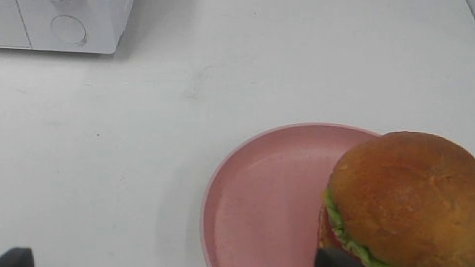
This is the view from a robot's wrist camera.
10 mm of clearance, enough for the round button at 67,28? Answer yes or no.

no

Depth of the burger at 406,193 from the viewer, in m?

0.286 m

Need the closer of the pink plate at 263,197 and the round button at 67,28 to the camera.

the pink plate

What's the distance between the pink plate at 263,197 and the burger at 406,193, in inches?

5.2 in

